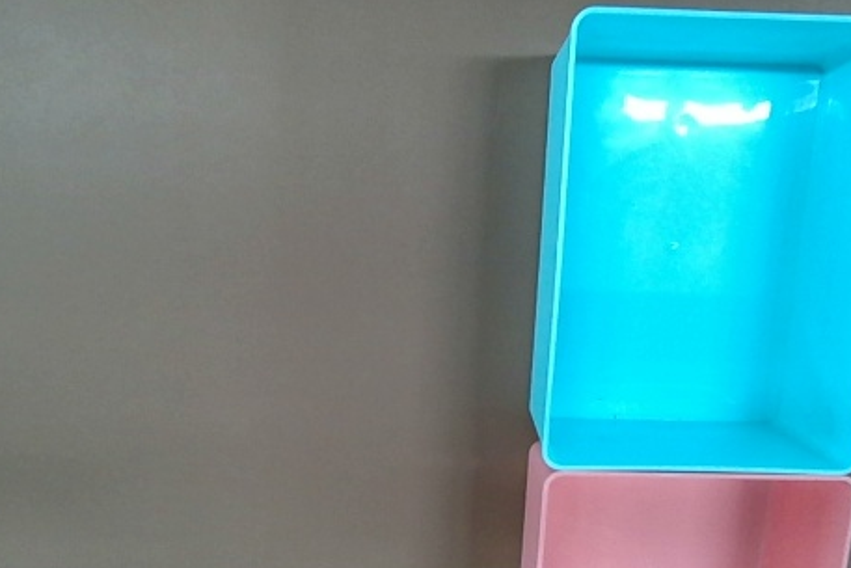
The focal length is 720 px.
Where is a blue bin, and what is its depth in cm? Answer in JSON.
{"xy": [730, 149], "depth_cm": 58.2}
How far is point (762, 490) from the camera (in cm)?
63.8
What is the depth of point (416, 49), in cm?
56.4
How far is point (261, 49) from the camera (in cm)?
56.3
